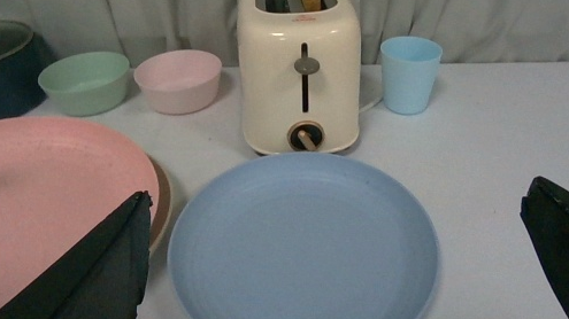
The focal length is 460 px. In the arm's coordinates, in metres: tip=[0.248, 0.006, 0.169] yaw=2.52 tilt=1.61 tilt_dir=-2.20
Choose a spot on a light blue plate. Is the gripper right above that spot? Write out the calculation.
Light blue plate: pixel (302, 255)
Spot straight below the gripper: below the picture
Offset right in the picture: about 0.003 m
Offset up in the picture: about 0.212 m
Picture right, in the arm's axes = (cos(yaw), sin(yaw)) = (cos(2.52), sin(2.52)) = (-0.813, 0.582)
Picture up, in the arm's axes = (-sin(yaw), cos(yaw)) = (-0.582, -0.813)
Move = offset right * picture right + offset up * picture up = 0.003 * (-0.813, 0.582) + 0.212 * (-0.582, -0.813) = (-0.126, -0.171) m
Target = tip + move = (0.248, 0.006) + (-0.126, -0.171) = (0.122, -0.165) m
Length of the move = sqrt((-0.126)^2 + (-0.171)^2) = 0.212 m
Lined up (within 0.02 m)? 0.212 >= 0.02, so no
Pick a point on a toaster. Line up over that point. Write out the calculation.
Toaster: pixel (298, 54)
Spot straight below the gripper: below the picture
Offset right in the picture: about 0.005 m
Offset up in the picture: about 0.336 m
Picture right, in the arm's axes = (cos(yaw), sin(yaw)) = (cos(2.52), sin(2.52)) = (-0.813, 0.582)
Picture up, in the arm's axes = (-sin(yaw), cos(yaw)) = (-0.582, -0.813)
Move = offset right * picture right + offset up * picture up = 0.005 * (-0.813, 0.582) + 0.336 * (-0.582, -0.813) = (-0.200, -0.270) m
Target = tip + move = (0.248, 0.006) + (-0.200, -0.270) = (0.048, -0.264) m
Length of the move = sqrt((-0.200)^2 + (-0.270)^2) = 0.336 m
Lined up already (within 0.02 m)? 0.336 >= 0.02, so no
